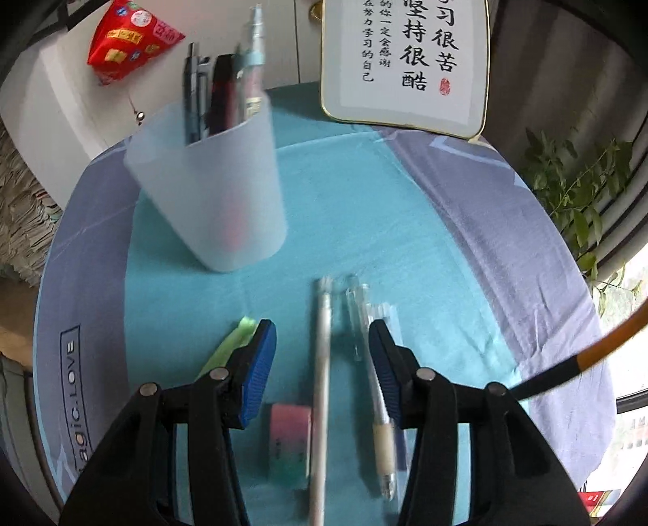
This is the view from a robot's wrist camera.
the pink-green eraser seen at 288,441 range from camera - 0.098 metres
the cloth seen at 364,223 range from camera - 0.170 metres
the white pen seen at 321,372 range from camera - 0.120 metres
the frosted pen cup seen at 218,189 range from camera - 0.095 metres
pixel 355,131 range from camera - 0.224 metres
